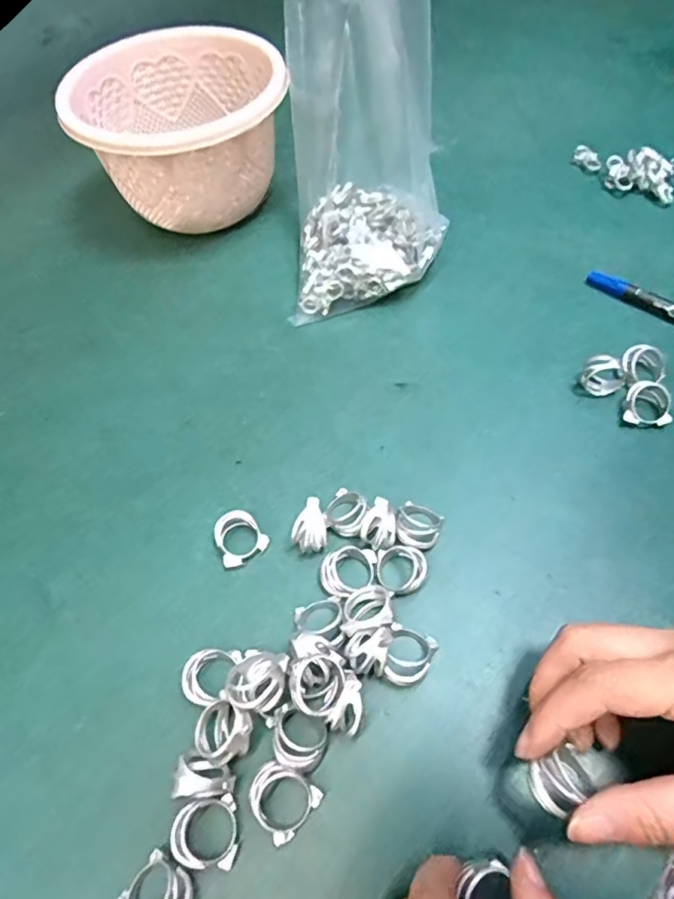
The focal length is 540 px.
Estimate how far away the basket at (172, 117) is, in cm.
39.3
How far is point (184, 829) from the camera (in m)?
0.201
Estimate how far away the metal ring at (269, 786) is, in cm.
21.4
